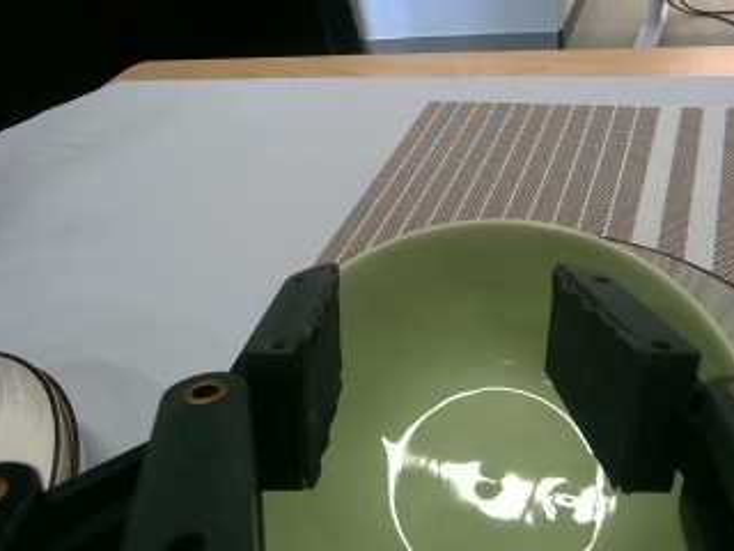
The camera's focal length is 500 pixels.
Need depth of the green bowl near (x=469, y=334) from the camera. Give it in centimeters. 17.3 cm.
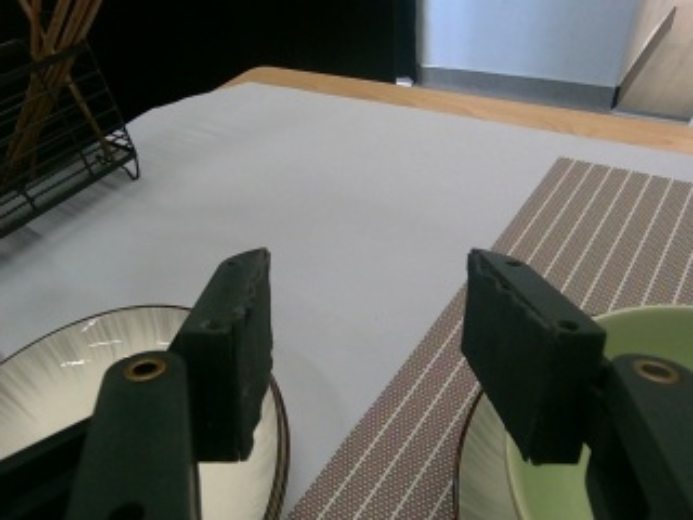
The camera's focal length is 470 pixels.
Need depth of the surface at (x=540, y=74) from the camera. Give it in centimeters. 170.7 cm.
